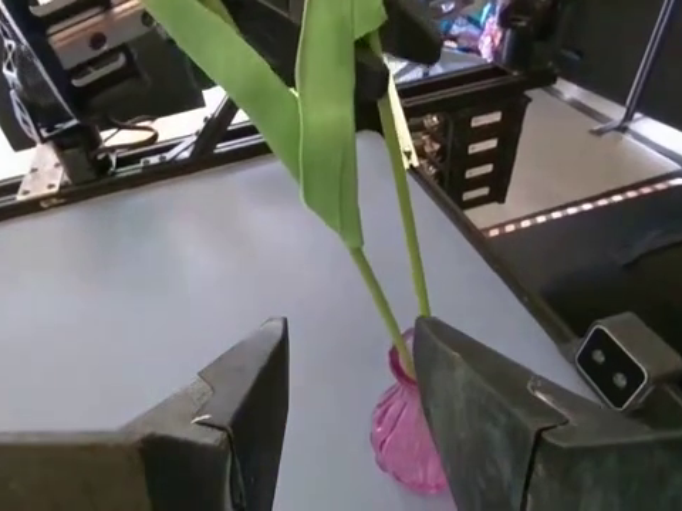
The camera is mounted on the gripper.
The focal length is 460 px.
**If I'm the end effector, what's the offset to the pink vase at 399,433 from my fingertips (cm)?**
right 3.7 cm, then down 11.1 cm, then forward 9.7 cm

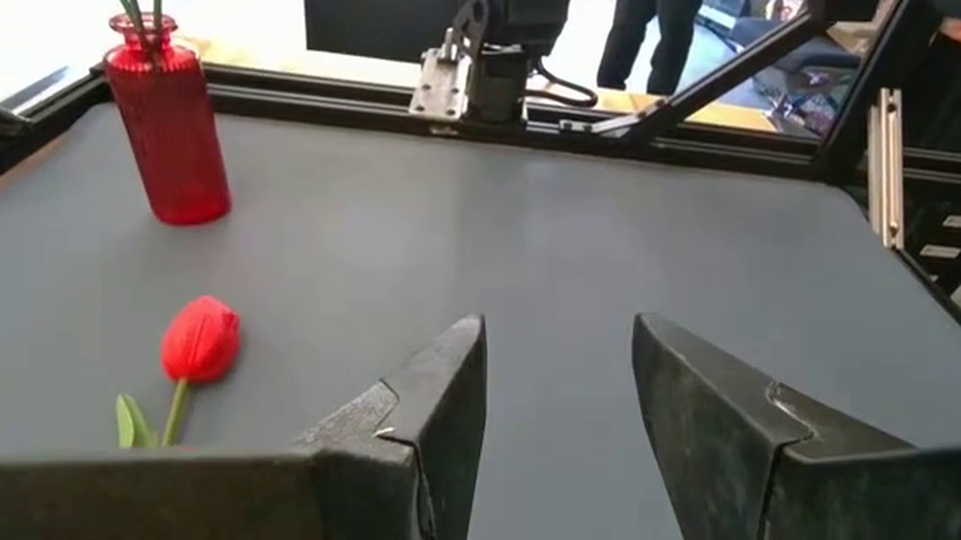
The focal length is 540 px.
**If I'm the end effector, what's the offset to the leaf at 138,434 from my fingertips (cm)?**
left 18.4 cm, then down 11.1 cm, then forward 10.5 cm

